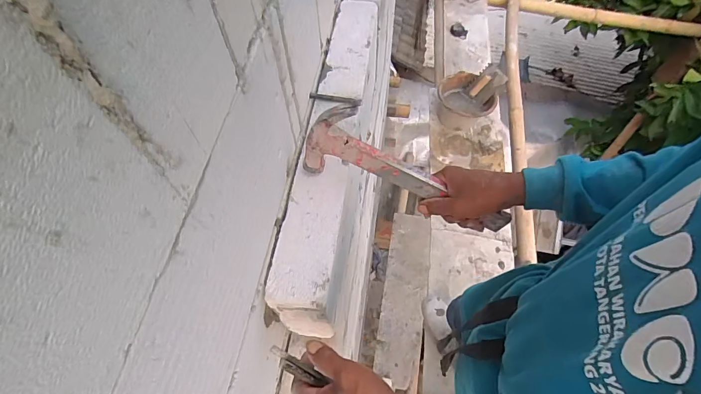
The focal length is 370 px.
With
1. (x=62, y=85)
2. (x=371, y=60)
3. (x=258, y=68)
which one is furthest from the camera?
(x=371, y=60)

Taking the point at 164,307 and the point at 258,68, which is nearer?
the point at 164,307

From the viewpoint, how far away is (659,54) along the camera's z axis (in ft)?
7.236

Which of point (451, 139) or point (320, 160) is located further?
point (451, 139)

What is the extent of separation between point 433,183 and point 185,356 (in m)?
0.329

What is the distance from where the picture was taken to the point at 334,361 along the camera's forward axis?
35.1 centimetres

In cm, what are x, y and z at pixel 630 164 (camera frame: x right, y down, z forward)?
(28.9, -3.4, 38.6)

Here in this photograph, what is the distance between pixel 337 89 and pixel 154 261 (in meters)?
0.433

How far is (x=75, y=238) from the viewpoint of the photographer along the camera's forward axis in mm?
166

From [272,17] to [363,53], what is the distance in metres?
0.295

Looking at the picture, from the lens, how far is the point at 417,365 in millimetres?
2688

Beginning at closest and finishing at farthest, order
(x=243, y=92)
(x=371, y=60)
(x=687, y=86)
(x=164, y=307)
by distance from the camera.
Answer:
(x=164, y=307), (x=243, y=92), (x=371, y=60), (x=687, y=86)

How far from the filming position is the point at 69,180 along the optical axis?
0.159 m

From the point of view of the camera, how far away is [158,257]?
22.9cm

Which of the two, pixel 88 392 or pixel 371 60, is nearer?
pixel 88 392

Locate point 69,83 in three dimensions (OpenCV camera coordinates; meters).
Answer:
(-0.115, -0.047, 0.153)

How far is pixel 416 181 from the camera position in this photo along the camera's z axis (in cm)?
47.5

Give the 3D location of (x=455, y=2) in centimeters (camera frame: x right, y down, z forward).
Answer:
(53.9, -99.6, 191.2)

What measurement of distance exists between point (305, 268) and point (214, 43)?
27.1cm

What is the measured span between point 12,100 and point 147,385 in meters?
0.187

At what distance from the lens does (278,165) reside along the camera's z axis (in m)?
0.470

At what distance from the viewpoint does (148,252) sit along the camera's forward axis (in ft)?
0.722
